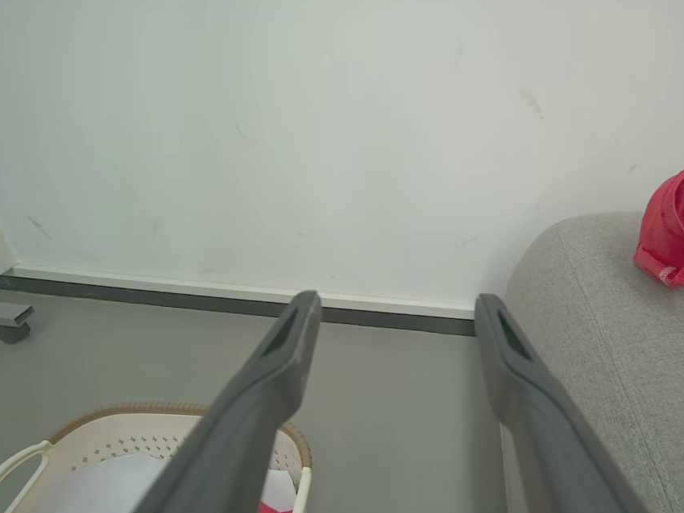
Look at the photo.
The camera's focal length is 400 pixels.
Let me know the depth of the point at (389, 469). No need to be exact. 535 millimeters
Let me know the depth of the point at (632, 357). No need to be exact. 253 millimeters
Let me know the depth of the point at (586, 22). No need to be exact. 450 millimeters
Let me know the depth of the point at (354, 32). No need to be exact. 532 millimeters
Let me know the depth of the point at (328, 126). No need to be exact. 606 millimeters
